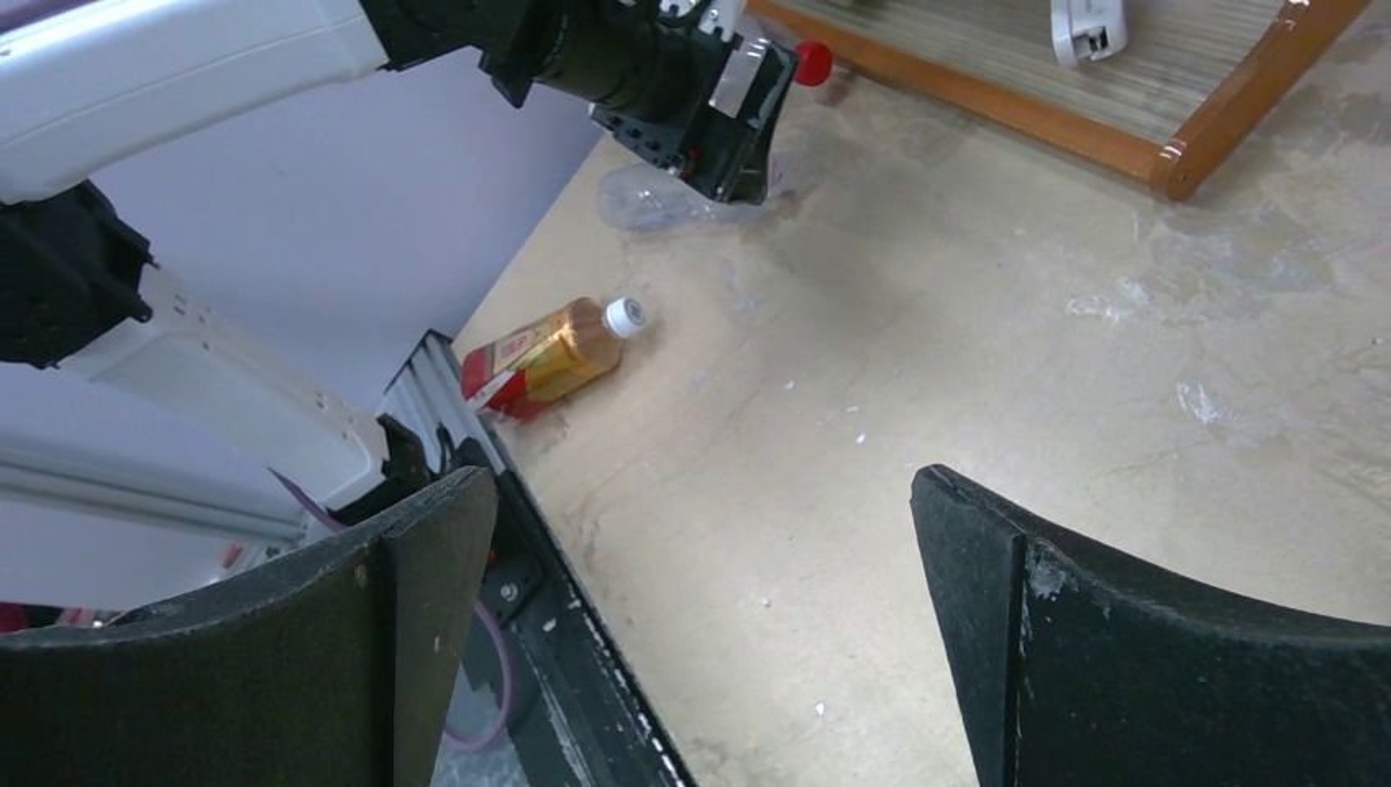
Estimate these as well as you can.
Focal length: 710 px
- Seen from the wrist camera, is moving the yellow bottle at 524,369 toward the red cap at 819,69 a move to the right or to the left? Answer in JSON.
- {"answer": "right"}
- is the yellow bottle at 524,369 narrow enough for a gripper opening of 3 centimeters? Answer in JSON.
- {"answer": false}
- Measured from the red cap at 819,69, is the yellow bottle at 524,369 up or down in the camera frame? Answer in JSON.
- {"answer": "down"}
